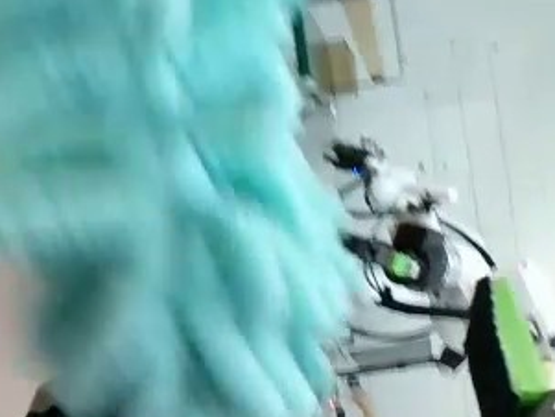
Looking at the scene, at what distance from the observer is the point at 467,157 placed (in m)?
2.560

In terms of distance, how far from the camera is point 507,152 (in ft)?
8.284

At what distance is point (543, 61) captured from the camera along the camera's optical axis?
8.199ft

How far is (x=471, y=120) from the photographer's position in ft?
8.387

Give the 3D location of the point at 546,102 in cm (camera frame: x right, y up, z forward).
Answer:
(108.0, 41.3, 249.6)

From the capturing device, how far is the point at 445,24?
2.585 m

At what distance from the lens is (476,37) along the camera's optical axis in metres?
2.557

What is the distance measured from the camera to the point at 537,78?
2.502 m

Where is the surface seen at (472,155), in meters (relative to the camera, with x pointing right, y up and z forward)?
(0.775, 0.202, 2.556)

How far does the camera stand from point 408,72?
102.71 inches
